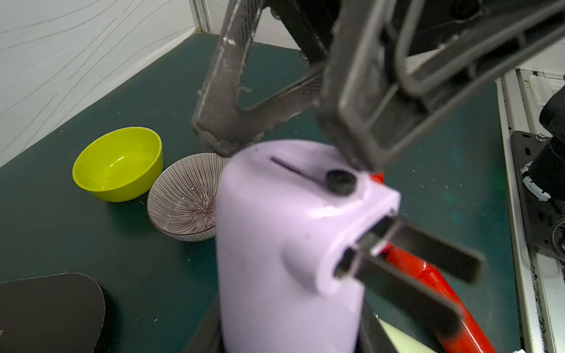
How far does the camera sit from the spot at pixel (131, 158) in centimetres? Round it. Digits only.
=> 43
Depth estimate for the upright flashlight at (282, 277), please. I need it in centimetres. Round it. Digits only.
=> 6
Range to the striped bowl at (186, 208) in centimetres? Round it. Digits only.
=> 36
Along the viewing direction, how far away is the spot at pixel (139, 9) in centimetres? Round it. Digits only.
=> 61
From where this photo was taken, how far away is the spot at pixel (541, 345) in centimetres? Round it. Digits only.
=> 27
